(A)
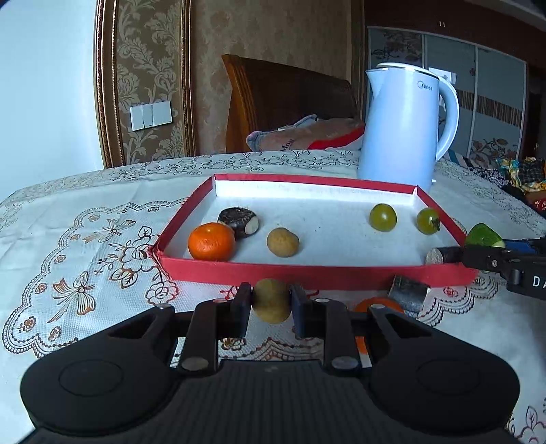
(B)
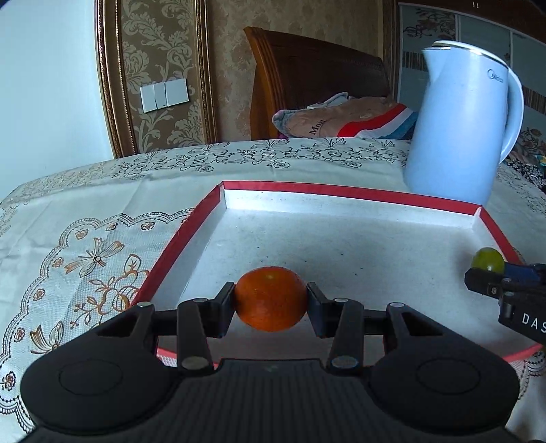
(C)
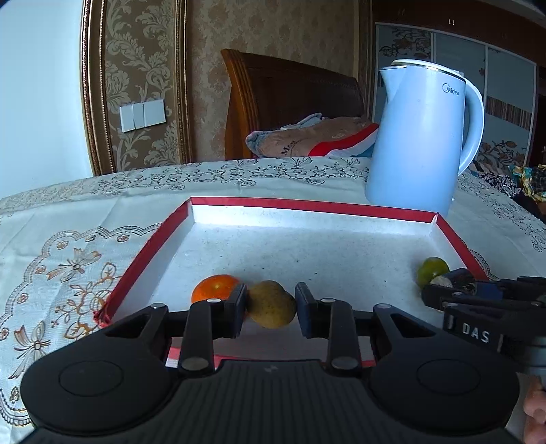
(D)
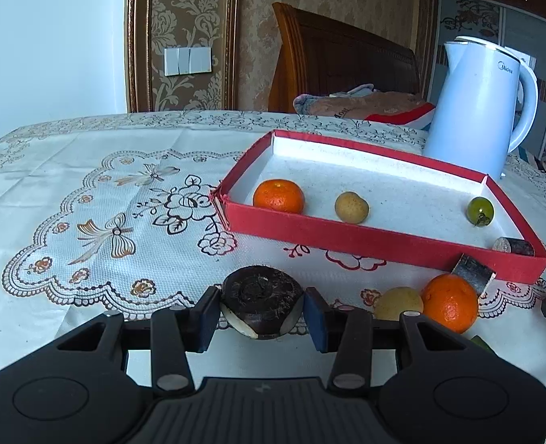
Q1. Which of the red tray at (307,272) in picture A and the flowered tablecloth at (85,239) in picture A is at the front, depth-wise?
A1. red tray

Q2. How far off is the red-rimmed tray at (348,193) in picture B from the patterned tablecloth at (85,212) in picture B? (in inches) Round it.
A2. 14

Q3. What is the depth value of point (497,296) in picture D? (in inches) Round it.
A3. 8

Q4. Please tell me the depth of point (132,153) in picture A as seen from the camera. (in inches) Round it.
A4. 32

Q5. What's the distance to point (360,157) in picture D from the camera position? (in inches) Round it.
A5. 15

